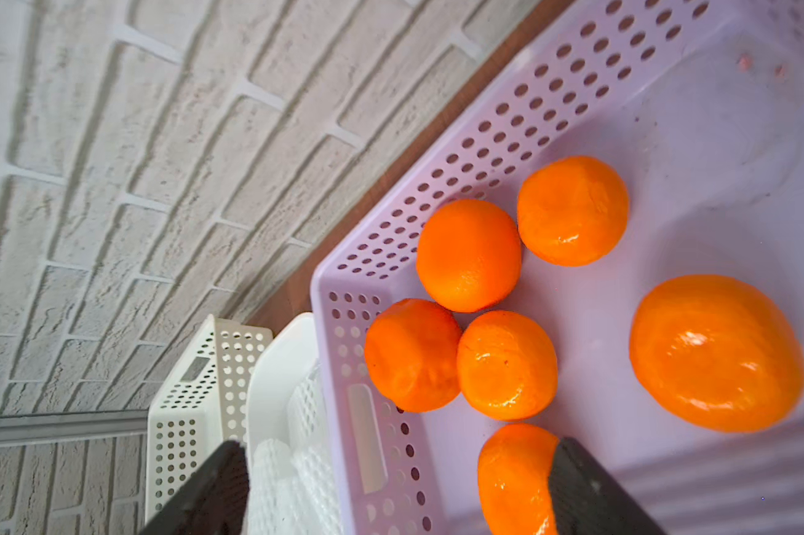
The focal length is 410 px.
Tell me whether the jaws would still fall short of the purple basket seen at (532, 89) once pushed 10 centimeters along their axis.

yep

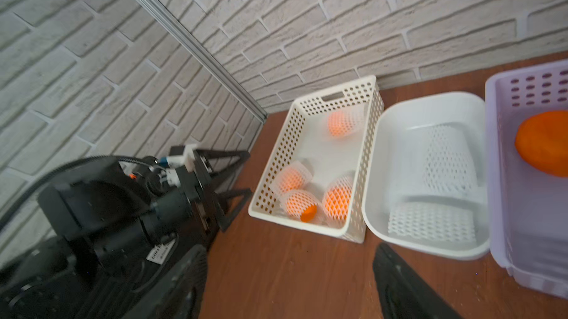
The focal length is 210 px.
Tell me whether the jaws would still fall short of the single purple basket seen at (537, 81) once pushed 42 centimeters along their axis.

nope

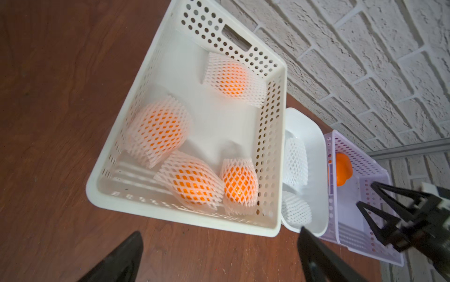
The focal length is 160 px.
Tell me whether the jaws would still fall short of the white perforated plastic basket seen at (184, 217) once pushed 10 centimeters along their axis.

nope

